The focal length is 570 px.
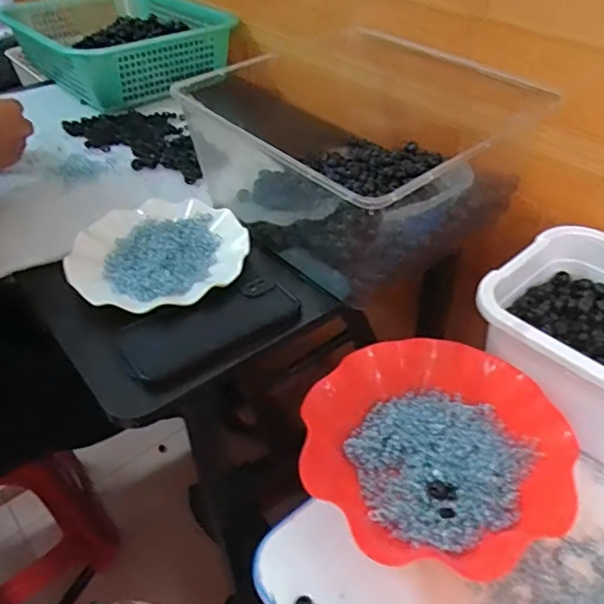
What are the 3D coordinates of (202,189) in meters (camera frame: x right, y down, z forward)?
(-0.125, -0.142, 0.721)

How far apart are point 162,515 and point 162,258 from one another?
3.170ft

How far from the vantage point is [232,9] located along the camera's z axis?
3.162 ft

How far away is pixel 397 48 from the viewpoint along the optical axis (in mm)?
658

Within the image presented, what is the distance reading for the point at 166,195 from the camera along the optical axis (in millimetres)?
694

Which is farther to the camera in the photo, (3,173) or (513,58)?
(3,173)

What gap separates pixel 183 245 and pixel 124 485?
916 millimetres

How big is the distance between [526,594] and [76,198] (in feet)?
2.092

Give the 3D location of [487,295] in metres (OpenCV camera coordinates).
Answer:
(0.176, -0.006, 0.537)

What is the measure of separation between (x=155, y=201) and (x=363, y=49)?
12.28 inches

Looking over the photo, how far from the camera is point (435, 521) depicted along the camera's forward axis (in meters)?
0.476

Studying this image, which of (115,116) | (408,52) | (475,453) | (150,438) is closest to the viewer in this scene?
(475,453)

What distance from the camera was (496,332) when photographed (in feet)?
1.895

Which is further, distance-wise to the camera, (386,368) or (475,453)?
(386,368)

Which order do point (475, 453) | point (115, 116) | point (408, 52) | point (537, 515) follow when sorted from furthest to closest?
point (115, 116)
point (408, 52)
point (475, 453)
point (537, 515)

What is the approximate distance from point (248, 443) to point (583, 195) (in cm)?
47.8

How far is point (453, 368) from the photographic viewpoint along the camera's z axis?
563 millimetres

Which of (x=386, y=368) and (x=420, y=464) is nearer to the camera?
(x=420, y=464)

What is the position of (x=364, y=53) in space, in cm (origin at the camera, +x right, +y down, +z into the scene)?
(7.7, -30.4, 70.0)

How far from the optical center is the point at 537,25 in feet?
1.884

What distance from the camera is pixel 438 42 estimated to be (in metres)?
0.694

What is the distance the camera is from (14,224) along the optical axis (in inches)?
25.18

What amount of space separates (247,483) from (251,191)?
0.363m
